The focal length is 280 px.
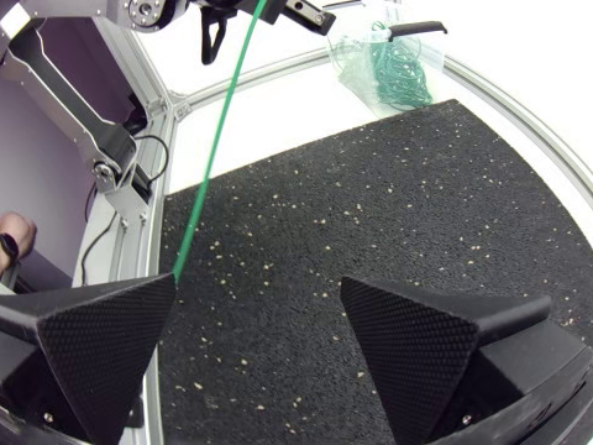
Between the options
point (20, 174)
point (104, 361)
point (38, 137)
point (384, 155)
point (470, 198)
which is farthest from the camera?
point (38, 137)

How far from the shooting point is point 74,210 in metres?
1.296

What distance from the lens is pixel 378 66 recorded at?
0.389 m

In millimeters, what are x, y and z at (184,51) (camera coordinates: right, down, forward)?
(-283, -452, 597)

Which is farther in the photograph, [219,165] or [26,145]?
[26,145]

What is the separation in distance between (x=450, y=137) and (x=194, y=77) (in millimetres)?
647

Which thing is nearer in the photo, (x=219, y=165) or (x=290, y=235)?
(x=290, y=235)

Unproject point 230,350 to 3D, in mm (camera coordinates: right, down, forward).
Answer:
(-68, 141, 279)

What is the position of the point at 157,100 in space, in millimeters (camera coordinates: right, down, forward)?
(-364, -325, 632)

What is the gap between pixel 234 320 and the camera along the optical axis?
30.0cm

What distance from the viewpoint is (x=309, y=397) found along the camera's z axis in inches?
9.20

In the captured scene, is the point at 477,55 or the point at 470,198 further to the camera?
the point at 477,55

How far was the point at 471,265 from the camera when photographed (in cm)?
27.3

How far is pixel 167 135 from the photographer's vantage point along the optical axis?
57.4cm

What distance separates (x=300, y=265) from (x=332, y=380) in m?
0.138

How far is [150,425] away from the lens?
216 mm

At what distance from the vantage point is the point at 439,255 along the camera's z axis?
0.957ft

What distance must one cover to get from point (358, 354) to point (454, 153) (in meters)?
0.317

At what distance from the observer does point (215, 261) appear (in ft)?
1.166

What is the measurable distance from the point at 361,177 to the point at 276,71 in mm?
475

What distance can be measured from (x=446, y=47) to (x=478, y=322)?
2.457ft

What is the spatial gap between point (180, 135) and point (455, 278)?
2.087 feet

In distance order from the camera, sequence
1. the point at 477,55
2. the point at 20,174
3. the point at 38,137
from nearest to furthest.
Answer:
the point at 477,55, the point at 20,174, the point at 38,137
